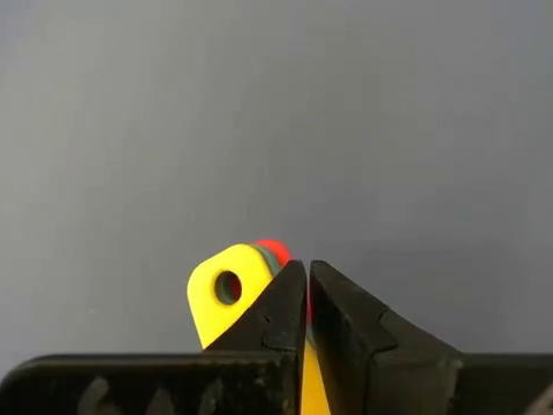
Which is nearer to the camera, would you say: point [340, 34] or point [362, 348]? Point [362, 348]
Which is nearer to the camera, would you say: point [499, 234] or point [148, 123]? Point [499, 234]
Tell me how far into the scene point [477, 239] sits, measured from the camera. 153 mm
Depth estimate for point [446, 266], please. 157 mm
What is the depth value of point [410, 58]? 148 mm
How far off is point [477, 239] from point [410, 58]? 78 mm
